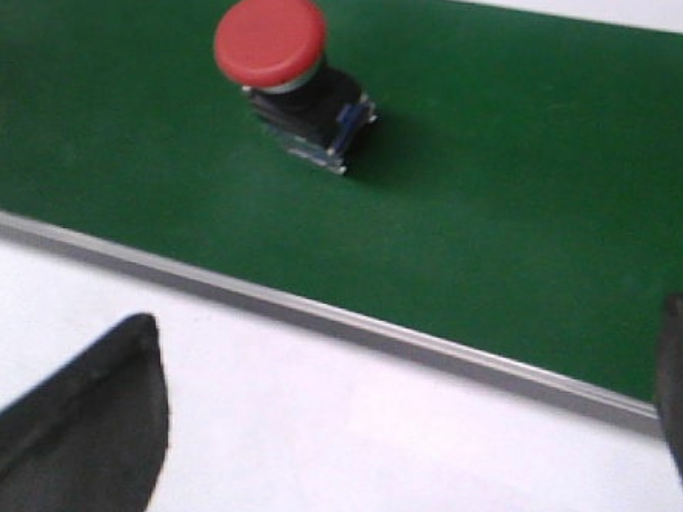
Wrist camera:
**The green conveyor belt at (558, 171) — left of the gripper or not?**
Nope

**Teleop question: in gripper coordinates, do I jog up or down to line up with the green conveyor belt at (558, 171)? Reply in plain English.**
The gripper should go down.

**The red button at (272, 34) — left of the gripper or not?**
Yep

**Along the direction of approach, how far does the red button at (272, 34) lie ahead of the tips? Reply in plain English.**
Looks like 130 millimeters.

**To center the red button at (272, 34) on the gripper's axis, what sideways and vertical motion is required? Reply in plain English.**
You'd move 44 millimeters left and 24 millimeters up.

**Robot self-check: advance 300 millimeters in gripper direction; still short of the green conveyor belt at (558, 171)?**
Nope

